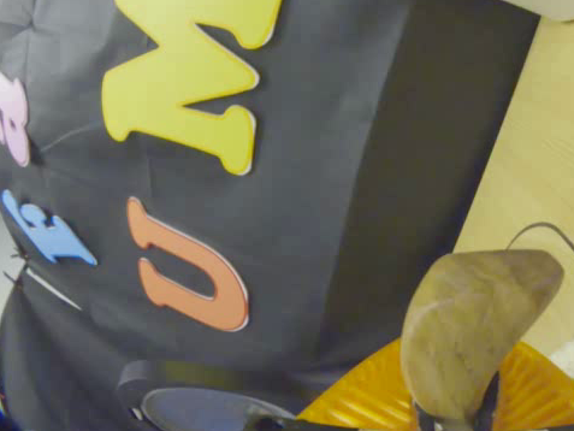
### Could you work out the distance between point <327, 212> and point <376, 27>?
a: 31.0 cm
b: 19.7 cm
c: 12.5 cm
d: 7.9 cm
a

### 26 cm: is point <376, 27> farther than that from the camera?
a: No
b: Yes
b

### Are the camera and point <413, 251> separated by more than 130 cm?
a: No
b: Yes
a

